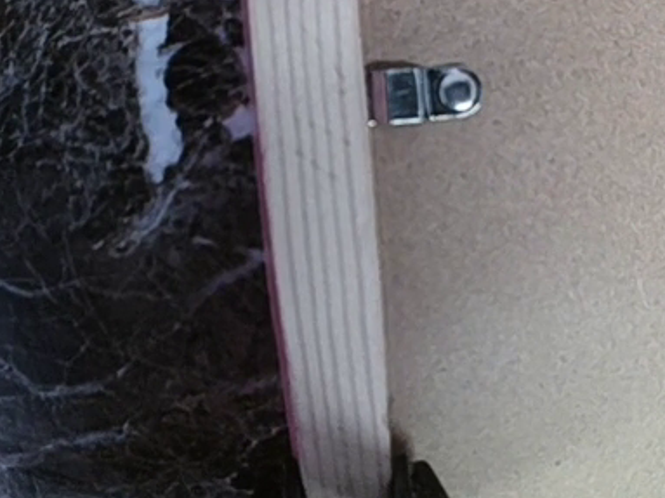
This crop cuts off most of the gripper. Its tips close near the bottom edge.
1. distance gripper fingertips→the small metal clip at x=407, y=92 (cm)?
6.7
